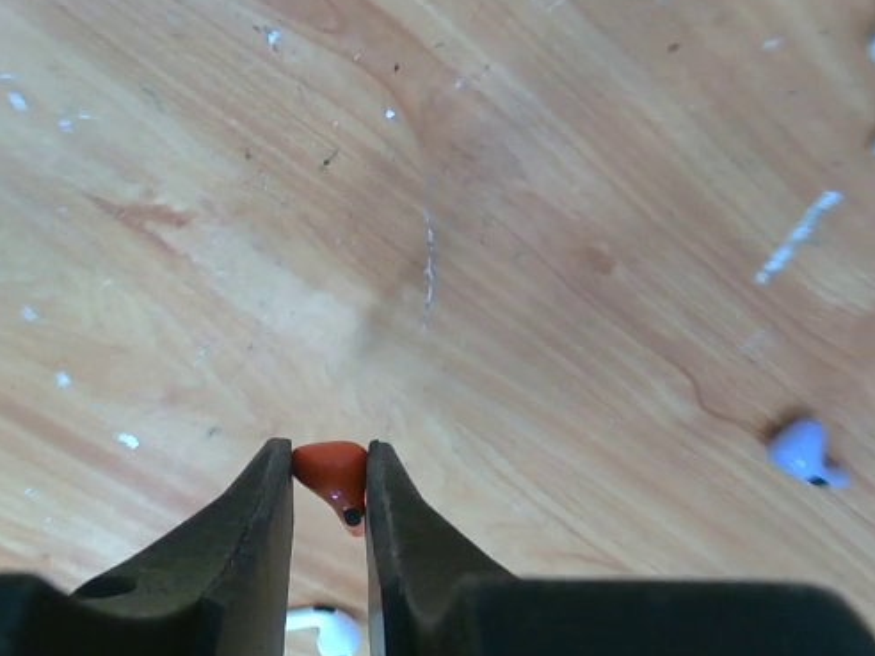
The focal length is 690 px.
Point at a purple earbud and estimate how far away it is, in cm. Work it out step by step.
Location: (799, 450)
Endpoints: (788, 425), (820, 486)
Size in the image = sqrt((820 - 788)^2 + (486 - 425)^2) = 69 px
Actual size: about 2.0 cm
Depth = focal length * actual size / size in the image = 690 * 2.0 / 69 = 20.0 cm
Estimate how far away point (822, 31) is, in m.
0.145
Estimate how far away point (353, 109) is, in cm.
15.4
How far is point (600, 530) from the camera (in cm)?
22.6
